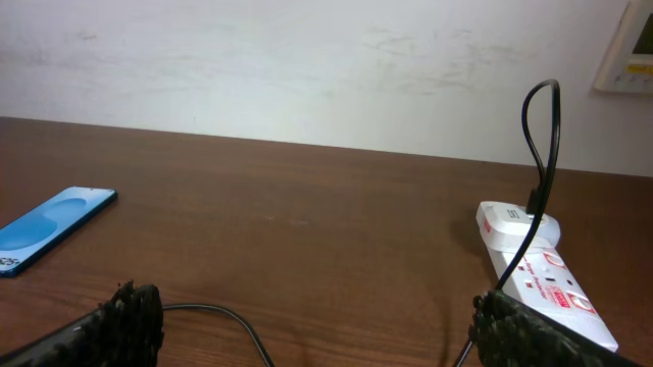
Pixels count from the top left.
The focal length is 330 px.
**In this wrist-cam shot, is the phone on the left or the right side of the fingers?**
left

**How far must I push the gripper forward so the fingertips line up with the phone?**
24.3 cm

